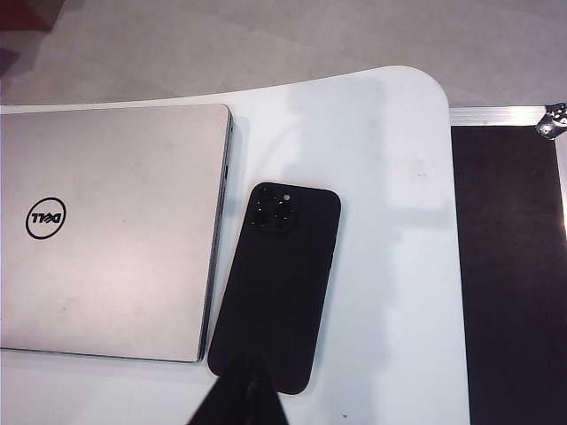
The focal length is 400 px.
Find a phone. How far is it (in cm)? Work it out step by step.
Position in the image: (279, 284)
Edge pixels: (229, 276), (324, 295)
Apparent size = √((324 − 229)² + (295 − 276)²) = 97 px
Real size ≈ 7.6 cm
Depth = focal length × real size / apparent size = 400 × 7.6 / 97 = 31.3 cm
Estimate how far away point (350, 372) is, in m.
0.300
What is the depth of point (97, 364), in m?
0.335
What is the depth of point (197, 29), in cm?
137.0
